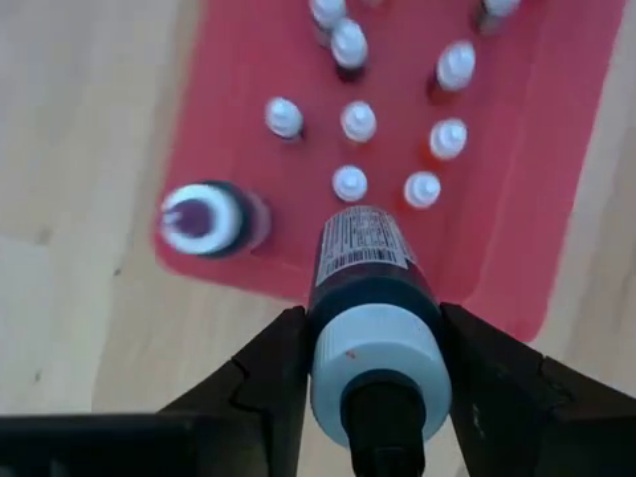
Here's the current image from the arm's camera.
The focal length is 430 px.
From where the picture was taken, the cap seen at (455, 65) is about 22.1 centimeters away.
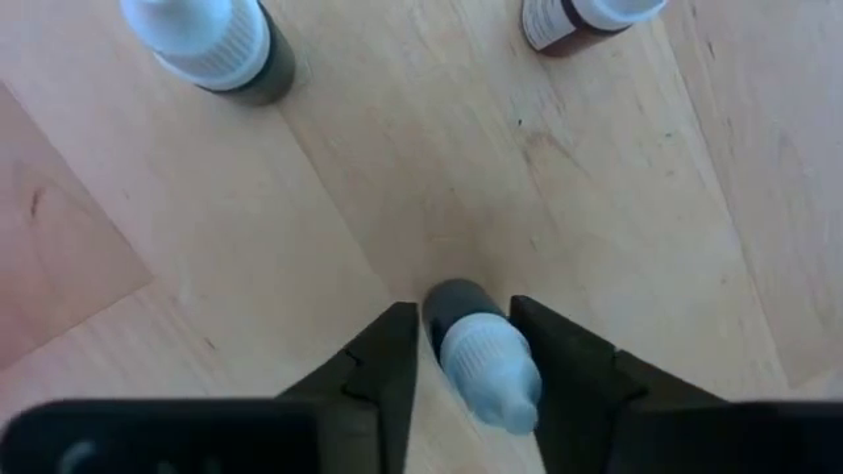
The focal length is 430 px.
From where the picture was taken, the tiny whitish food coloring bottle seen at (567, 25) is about 8.4 centimeters away.
